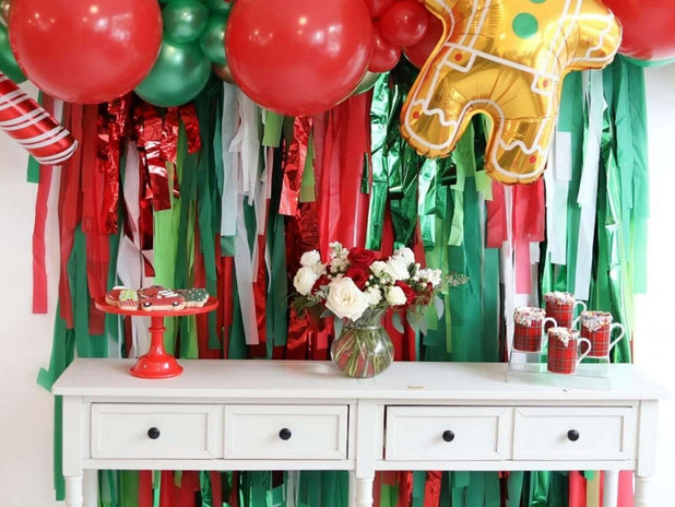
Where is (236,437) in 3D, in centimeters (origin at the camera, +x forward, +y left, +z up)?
(216, 24, -43)

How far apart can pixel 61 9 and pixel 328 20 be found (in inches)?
20.9

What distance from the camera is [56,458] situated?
94.4 inches

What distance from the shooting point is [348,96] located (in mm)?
2090

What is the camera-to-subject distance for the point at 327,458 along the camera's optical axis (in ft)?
7.14

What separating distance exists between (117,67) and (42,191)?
0.62 metres

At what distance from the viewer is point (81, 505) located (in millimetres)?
2152

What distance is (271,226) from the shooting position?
2.38 meters

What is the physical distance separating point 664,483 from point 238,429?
1295 millimetres

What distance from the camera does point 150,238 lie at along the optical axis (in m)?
2.36

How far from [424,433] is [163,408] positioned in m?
0.62

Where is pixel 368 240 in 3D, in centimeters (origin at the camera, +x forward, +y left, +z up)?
(236, -8, 3)

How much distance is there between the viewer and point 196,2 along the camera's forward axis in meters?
1.94

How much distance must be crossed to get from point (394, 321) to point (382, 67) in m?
0.73

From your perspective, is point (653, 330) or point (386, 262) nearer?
point (386, 262)

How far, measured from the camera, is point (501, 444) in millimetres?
2207

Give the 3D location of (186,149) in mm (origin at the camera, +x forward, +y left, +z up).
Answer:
(2325, 394, 272)

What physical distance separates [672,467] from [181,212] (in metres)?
1.58

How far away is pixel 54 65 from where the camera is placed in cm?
179
